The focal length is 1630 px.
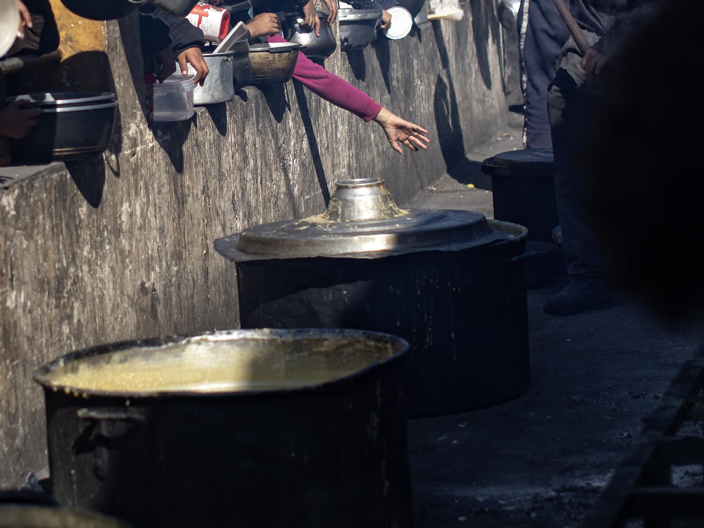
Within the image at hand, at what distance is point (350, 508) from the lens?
4.45 meters

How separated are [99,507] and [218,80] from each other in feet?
12.4

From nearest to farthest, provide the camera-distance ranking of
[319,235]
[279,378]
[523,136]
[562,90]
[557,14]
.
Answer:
[279,378] → [319,235] → [562,90] → [557,14] → [523,136]

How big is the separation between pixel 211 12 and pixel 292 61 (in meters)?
0.73

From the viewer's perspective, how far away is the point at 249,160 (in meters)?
8.45

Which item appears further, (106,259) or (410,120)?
(410,120)

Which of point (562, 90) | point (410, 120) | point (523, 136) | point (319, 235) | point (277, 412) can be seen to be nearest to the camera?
point (277, 412)

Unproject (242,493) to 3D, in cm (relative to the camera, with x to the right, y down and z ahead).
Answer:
(-29, 60, 431)

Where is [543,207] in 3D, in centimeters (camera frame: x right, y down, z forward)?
(104, -31, 909)

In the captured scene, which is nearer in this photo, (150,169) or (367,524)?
(367,524)

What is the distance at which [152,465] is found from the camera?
4298 millimetres

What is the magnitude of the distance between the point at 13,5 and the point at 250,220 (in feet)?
13.1

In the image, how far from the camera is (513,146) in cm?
1485

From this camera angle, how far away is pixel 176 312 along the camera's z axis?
23.4 feet

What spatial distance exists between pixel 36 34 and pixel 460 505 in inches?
85.8

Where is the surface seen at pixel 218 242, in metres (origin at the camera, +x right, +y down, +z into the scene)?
(-0.53, -0.08, 6.43)

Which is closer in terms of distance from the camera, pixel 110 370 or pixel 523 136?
pixel 110 370

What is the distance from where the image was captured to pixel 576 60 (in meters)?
7.78

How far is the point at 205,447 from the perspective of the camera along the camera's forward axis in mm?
4259

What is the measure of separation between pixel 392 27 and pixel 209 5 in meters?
3.62

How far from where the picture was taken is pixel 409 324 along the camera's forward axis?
6162mm

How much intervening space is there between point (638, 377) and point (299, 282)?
1.51 m

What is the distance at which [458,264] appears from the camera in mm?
6215
